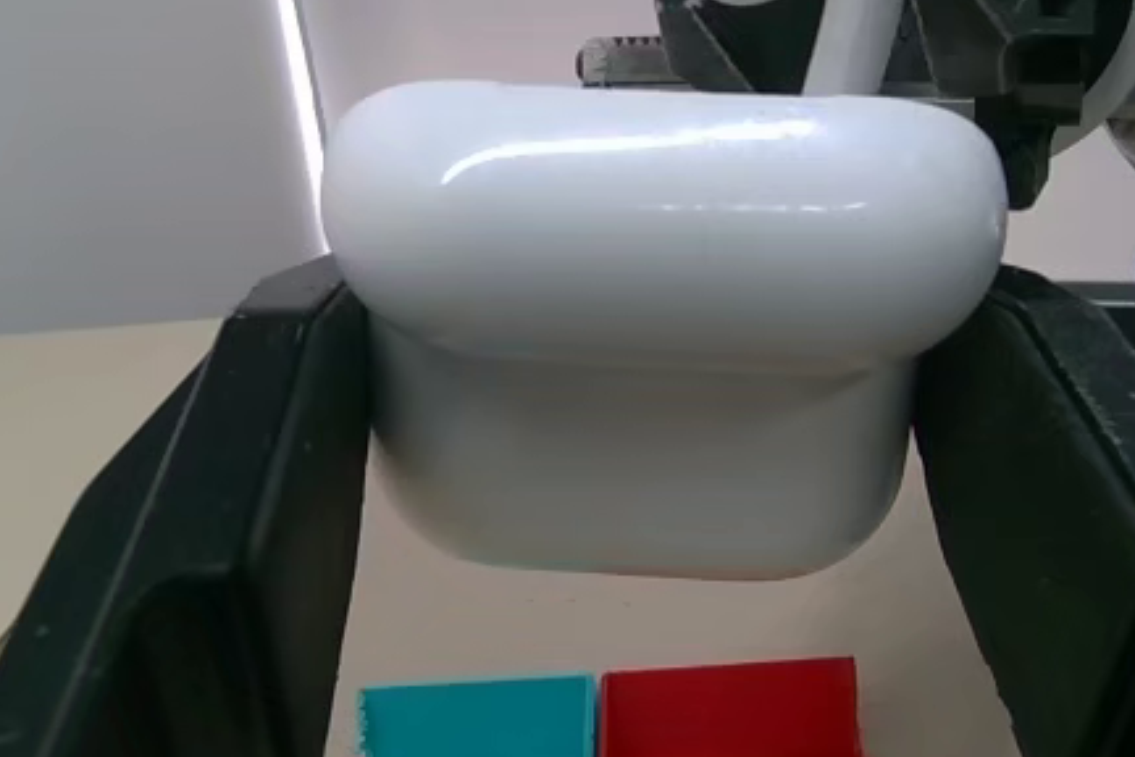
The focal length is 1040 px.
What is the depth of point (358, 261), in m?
0.079
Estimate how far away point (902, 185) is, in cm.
7.2
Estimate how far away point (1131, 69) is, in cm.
17.7
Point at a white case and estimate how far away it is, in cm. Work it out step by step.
Pixel: (668, 316)
Opposite edges: (372, 321), (934, 345)
Size in pixels = √((934 − 372)² + (345 − 321)²) = 563 px
True size ≈ 4.4 cm
Depth = focal length × true size ÷ size in pixels = 1040 × 4.4 ÷ 563 = 8.1 cm
